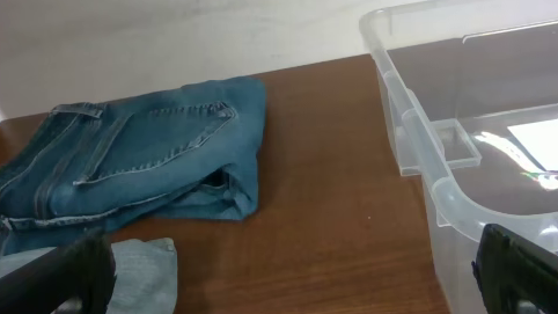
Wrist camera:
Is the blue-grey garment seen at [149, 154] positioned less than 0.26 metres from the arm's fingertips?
No
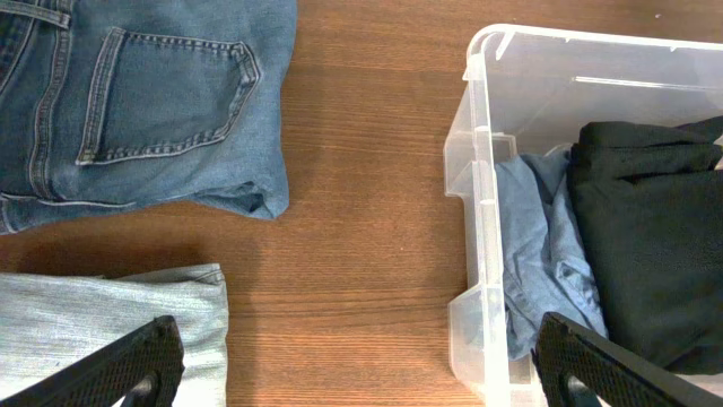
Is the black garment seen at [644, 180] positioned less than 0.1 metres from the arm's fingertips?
No
